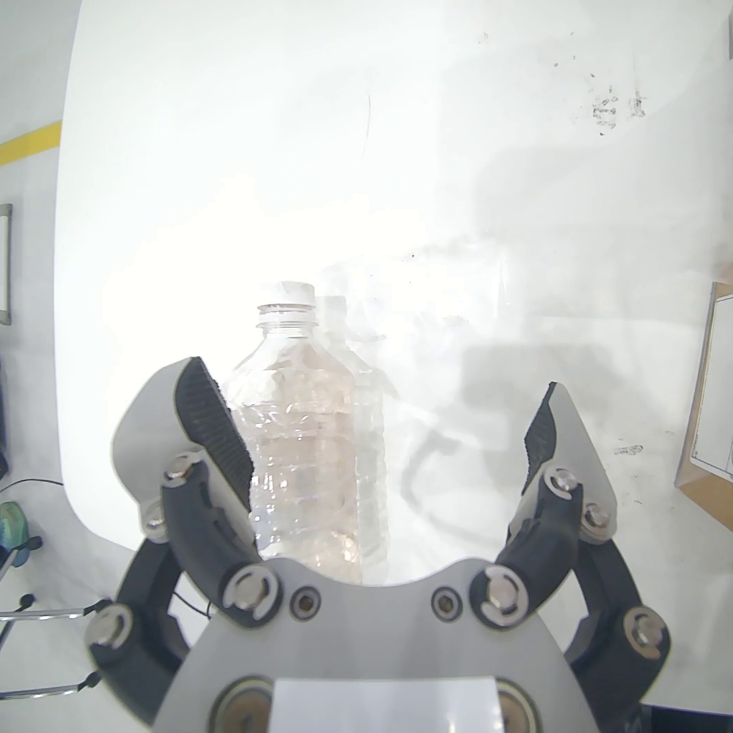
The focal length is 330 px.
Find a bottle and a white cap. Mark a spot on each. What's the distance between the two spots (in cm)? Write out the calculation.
Bottle: pixel (368, 426), depth ≈ 20.1 cm
White cap: pixel (278, 293), depth ≈ 16.2 cm
Gap in the image plane ≈ 8.3 cm
Depth gap = 20.1 - 16.2 = 3.9 cm
Straight-line distance = √(gap in the image plane² + depth gap²) = √(8.3² + 3.9²) = 9.2 cm
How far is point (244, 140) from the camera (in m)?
0.205
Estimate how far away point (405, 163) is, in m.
0.179
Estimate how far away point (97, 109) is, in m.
0.239
